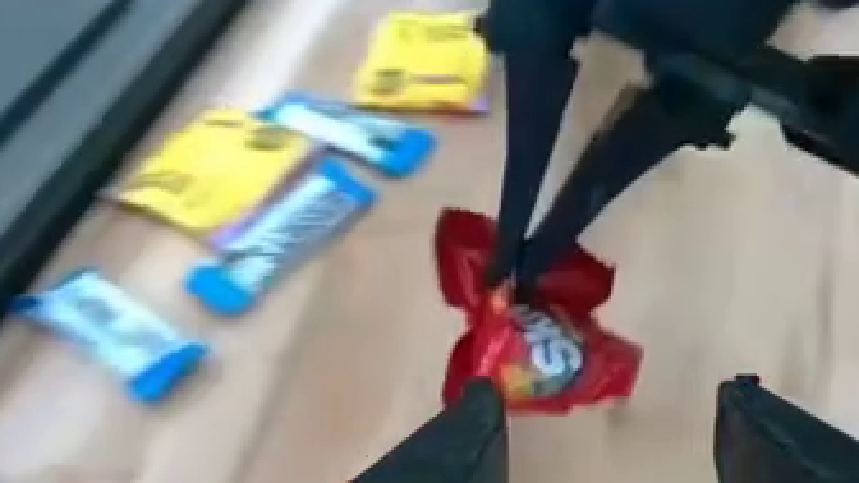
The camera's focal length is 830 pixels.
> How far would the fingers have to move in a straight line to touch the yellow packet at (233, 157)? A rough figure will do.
36 centimeters
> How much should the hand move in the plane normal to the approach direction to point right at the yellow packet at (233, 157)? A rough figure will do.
left by 17 centimeters; down by 3 centimeters
